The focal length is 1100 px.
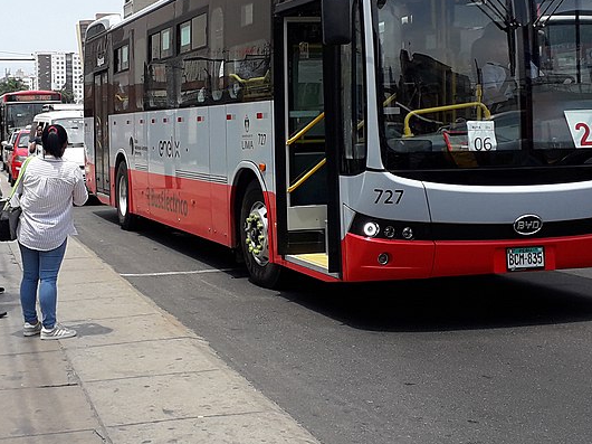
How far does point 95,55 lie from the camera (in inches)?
798

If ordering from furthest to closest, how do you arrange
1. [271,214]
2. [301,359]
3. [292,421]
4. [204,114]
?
[204,114]
[271,214]
[301,359]
[292,421]

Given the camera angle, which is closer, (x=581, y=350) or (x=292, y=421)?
(x=292, y=421)

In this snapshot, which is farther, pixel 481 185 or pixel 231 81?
pixel 231 81

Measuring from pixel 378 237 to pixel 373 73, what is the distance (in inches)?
51.0

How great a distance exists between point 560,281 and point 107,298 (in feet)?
15.4

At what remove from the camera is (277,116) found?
406 inches

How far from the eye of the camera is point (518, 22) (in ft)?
29.2

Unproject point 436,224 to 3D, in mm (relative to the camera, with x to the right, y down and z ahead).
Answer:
(1103, 11, 8791)

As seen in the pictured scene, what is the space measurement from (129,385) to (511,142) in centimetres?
365

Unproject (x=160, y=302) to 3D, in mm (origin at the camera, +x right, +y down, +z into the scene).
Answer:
(-1352, 793, 11028)

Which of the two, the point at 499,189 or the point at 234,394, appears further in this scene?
the point at 499,189

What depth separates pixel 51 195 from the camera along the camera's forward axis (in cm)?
852

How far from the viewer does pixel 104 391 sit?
716 cm

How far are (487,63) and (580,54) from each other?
859mm

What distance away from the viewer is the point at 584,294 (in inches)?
432

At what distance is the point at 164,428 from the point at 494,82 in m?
4.13

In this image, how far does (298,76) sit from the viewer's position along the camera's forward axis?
1028 cm

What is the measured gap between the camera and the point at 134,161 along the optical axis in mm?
16991

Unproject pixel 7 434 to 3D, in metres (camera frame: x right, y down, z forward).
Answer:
(-1.61, 1.18, 6.23)

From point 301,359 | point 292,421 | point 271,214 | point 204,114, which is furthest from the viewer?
point 204,114

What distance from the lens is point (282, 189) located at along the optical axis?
10.3m

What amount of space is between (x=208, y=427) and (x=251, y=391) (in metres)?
0.85
